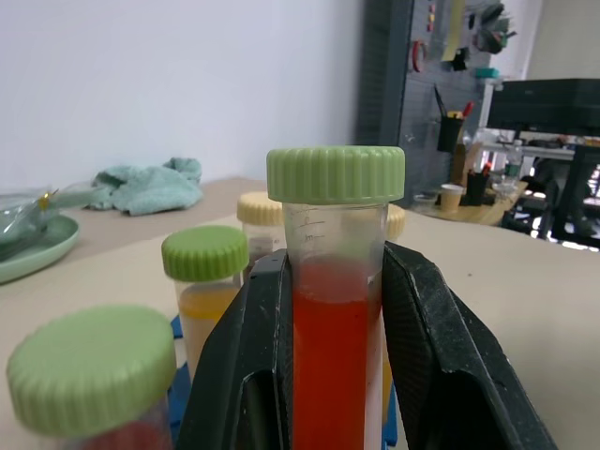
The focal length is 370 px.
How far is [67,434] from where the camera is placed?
79 millimetres

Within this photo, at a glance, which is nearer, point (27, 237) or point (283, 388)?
point (283, 388)

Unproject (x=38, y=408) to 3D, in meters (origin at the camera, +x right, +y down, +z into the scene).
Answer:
(-0.054, 0.038, 0.076)

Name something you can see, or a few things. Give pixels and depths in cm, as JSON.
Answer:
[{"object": "red tube", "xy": [336, 327], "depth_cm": 9.2}]

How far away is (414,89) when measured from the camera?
110.4cm

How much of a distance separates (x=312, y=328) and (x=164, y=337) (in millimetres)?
38

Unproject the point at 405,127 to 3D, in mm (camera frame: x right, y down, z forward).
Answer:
(317, -302, 1117)

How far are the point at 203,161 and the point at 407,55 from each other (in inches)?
25.87

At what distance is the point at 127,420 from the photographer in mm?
87

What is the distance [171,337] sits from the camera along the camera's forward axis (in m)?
0.097

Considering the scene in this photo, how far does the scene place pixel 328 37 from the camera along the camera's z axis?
97.8cm

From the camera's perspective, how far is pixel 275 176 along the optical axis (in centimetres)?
8.7

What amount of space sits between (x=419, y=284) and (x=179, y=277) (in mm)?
98

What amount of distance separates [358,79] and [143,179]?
80.0 centimetres

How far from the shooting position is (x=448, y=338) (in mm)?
61

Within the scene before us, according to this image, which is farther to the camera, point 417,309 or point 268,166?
point 268,166

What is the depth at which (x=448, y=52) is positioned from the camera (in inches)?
48.07
